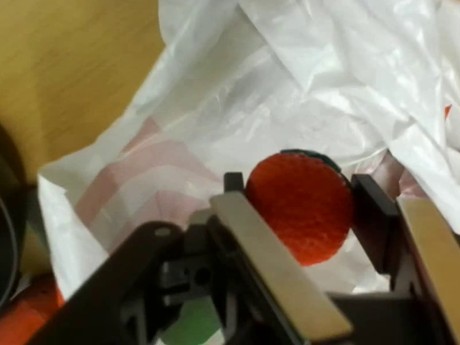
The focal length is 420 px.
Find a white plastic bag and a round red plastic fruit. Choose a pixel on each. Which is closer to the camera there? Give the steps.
White plastic bag: at (278, 99), depth ~ 28.4 cm
Round red plastic fruit: at (304, 211), depth ~ 14.7 cm
Compare the depths: 14.7 < 28.4
Answer: round red plastic fruit
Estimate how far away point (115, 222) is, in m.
0.292
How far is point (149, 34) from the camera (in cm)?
27.3
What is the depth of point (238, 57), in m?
0.270
